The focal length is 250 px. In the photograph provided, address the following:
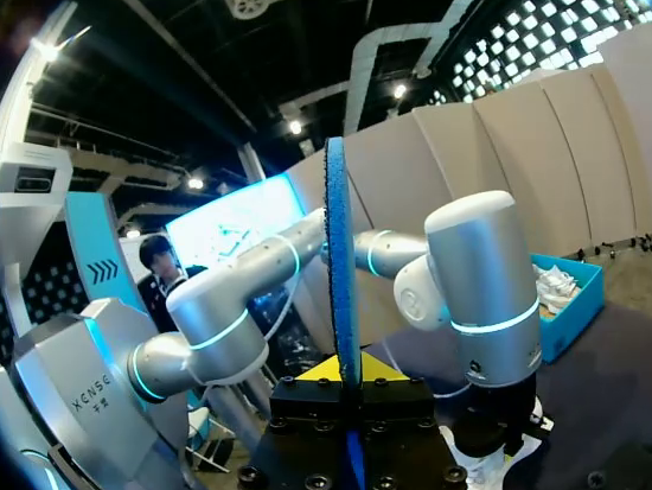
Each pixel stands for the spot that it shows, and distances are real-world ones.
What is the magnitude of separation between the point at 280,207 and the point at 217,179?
518.6cm

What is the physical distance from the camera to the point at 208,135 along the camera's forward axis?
192.96 inches

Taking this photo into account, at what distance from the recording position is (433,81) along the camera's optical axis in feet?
15.189

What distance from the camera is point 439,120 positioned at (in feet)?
5.665

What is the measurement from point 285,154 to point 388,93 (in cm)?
303.0

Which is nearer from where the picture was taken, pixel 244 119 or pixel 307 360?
pixel 307 360

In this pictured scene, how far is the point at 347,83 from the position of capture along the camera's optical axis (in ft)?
15.385

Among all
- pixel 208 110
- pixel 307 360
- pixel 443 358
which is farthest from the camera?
pixel 208 110

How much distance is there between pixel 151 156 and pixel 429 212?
5.543 meters

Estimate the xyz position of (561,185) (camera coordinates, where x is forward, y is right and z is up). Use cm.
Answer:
(150.1, 215.6, 62.0)

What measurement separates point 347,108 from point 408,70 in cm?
178.4

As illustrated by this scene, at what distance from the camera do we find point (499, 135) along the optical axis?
176.7 cm

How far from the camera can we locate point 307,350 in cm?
232.2

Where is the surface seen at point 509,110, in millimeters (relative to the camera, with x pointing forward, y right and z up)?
(1608, 1641, 1306)

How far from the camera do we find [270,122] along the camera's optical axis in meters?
5.378

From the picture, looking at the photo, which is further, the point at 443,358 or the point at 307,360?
the point at 307,360

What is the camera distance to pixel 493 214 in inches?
6.70

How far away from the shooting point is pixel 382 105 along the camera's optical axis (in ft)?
17.514

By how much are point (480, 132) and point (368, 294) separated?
6.080ft

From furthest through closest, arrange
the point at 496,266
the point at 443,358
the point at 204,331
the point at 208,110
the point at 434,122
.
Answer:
the point at 208,110 > the point at 434,122 > the point at 443,358 > the point at 204,331 > the point at 496,266

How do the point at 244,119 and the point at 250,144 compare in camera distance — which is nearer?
the point at 244,119

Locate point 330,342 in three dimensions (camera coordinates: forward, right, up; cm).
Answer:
(230.8, 2.7, -94.5)

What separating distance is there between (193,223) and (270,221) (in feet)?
1.974
